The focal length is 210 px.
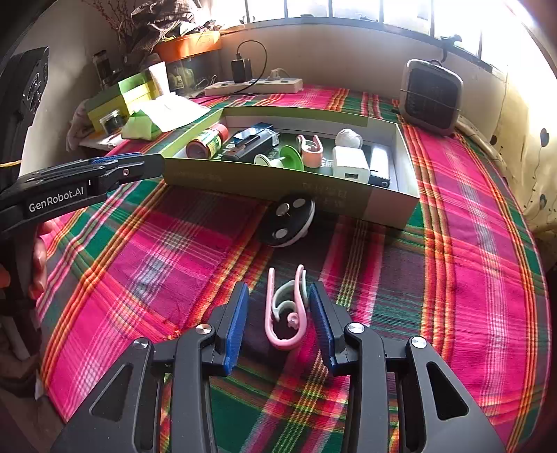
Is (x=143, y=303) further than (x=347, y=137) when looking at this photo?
No

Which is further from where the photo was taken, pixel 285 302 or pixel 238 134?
pixel 238 134

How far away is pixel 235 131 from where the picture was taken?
0.912 feet

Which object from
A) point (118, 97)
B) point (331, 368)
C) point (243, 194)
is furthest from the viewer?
point (118, 97)

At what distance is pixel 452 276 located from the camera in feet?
0.399

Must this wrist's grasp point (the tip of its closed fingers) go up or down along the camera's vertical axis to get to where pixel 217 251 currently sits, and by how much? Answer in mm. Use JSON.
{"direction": "up", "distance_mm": 23}

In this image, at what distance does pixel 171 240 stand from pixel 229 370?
0.129 metres

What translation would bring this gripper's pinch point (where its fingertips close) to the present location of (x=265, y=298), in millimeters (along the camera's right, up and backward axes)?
(-8, -3, 1)

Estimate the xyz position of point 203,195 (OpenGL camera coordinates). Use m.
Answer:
(-0.071, 0.037, -0.195)

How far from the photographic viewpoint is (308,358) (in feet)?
0.338

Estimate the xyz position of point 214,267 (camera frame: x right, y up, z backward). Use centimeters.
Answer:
(-4.4, -2.3, -14.4)

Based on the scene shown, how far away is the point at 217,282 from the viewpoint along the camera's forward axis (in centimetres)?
13.7

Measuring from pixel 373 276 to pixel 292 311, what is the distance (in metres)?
0.061

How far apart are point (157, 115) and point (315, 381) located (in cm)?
41.9

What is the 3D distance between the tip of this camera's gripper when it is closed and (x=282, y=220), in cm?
4.8

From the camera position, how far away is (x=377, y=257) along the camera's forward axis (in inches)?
5.52

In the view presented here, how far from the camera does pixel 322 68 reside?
468mm

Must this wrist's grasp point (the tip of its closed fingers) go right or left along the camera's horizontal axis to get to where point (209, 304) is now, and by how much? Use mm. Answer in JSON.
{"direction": "left", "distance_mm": 44}

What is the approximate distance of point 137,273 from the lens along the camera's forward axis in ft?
0.470

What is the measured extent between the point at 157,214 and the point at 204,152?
0.272 feet

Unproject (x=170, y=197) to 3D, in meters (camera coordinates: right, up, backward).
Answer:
(-0.109, 0.037, -0.198)

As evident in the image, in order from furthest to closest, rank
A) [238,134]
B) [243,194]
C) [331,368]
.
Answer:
1. [238,134]
2. [243,194]
3. [331,368]

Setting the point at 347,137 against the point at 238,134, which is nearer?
the point at 347,137

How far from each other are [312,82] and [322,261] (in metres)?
0.598

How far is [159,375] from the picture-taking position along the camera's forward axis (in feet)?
0.198

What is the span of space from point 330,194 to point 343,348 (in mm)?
111

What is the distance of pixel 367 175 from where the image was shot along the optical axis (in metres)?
0.174
